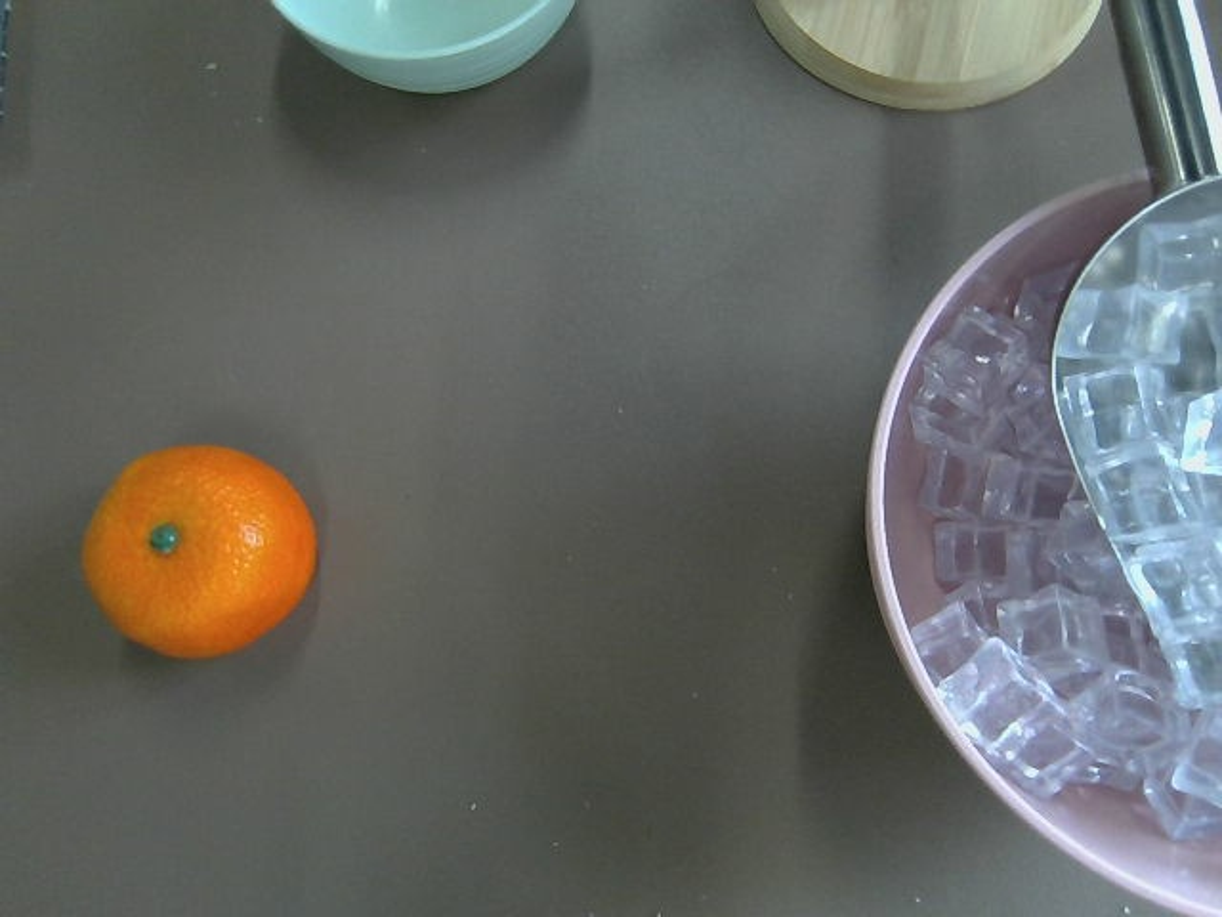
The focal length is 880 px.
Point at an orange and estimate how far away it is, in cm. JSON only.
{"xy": [201, 545], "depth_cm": 28.6}
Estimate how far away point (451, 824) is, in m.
0.32
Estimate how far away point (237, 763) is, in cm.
32.4
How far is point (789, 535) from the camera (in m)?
0.33
